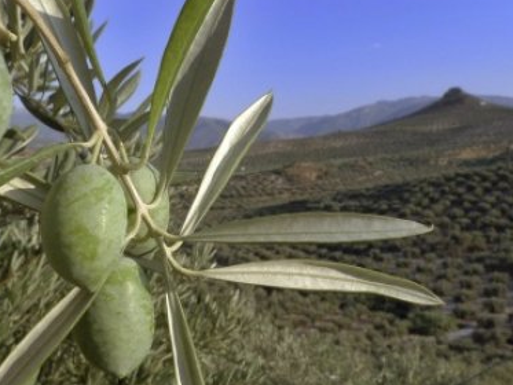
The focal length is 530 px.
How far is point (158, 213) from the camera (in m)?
0.119
